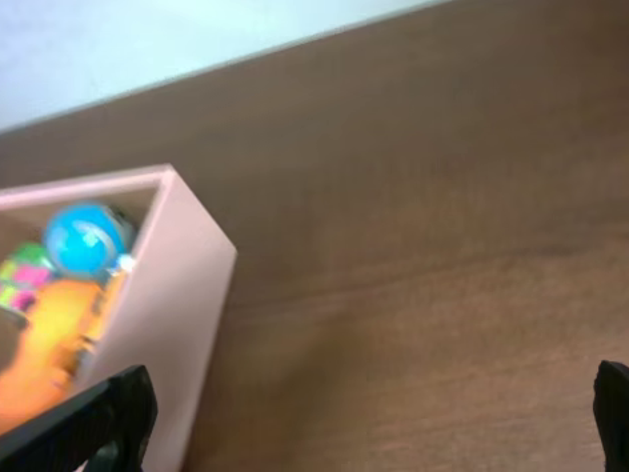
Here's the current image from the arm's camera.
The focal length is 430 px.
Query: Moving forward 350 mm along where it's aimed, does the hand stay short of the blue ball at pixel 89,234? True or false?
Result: false
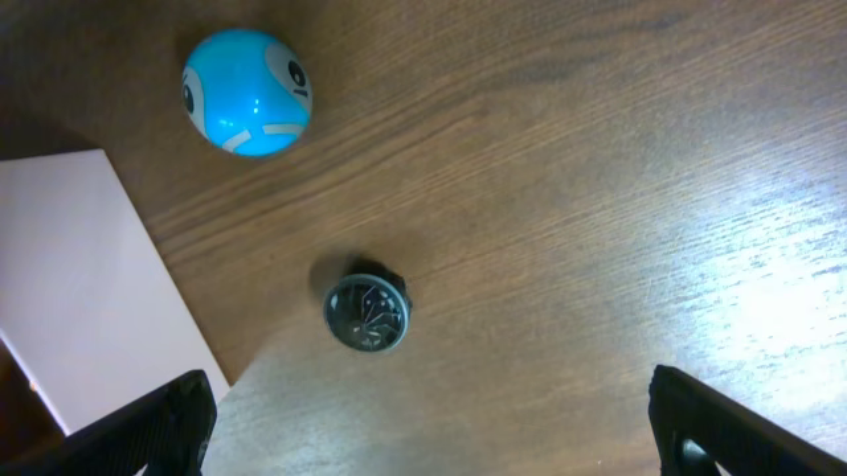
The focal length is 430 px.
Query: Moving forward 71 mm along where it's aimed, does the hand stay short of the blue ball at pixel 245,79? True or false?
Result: true
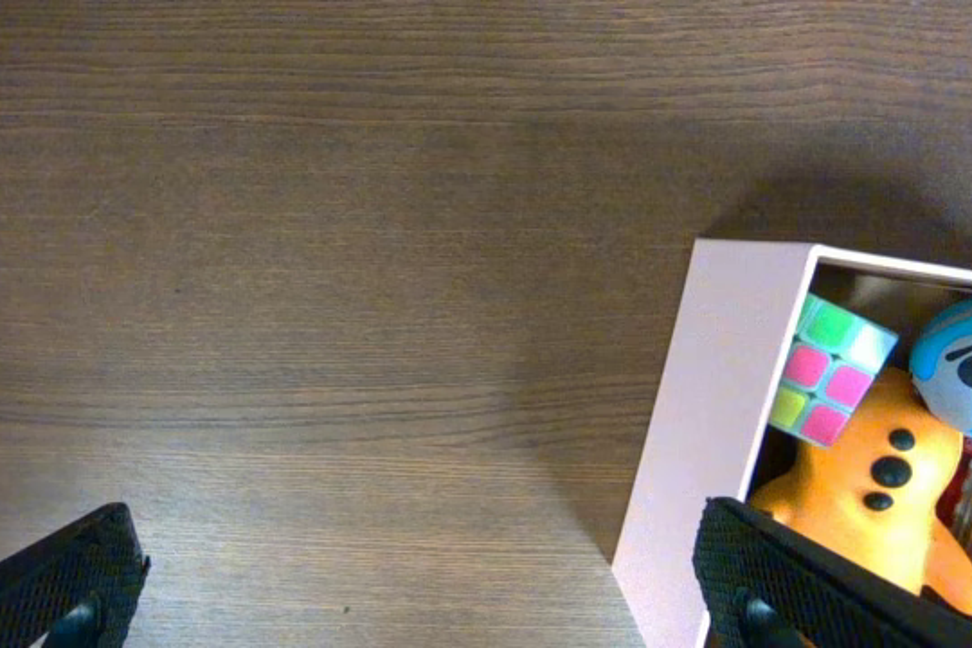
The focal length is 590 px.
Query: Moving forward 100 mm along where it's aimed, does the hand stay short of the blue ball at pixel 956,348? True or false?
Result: true
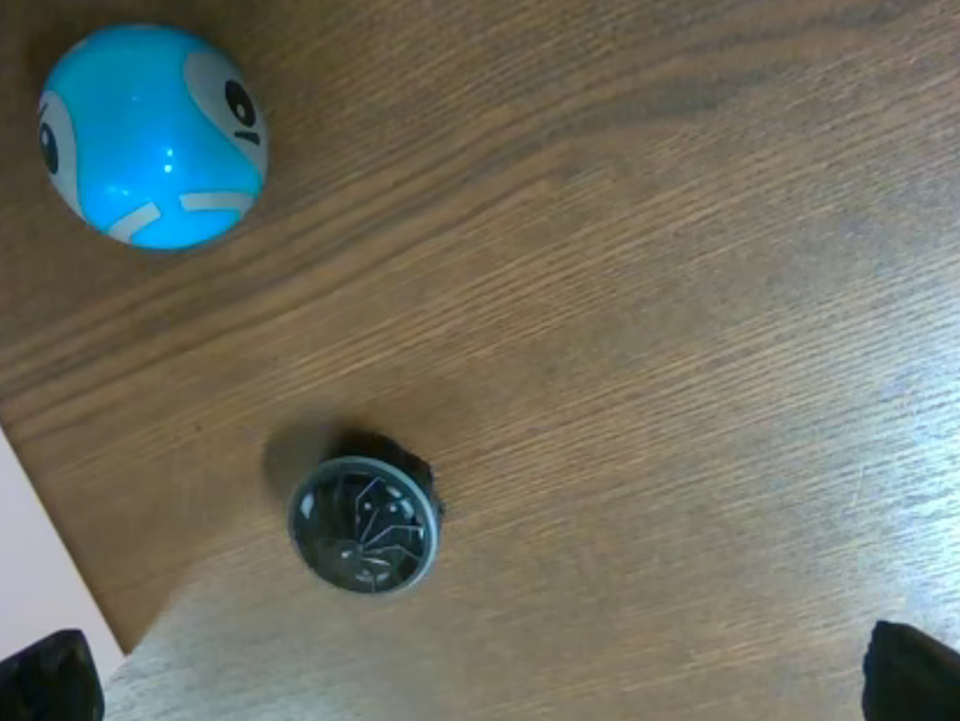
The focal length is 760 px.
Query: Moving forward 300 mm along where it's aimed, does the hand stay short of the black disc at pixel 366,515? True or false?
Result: false
